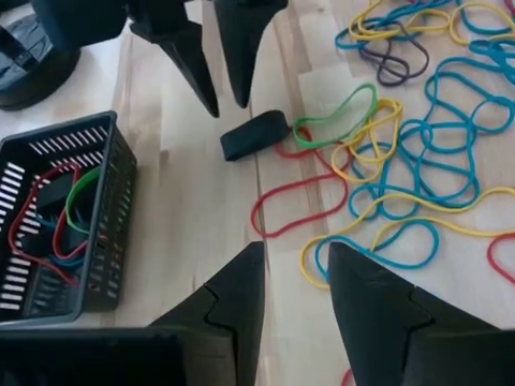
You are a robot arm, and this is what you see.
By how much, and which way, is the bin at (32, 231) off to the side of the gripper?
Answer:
8.1 inches to the left
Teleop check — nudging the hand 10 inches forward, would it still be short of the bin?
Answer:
No
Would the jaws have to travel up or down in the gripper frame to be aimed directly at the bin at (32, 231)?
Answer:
Down
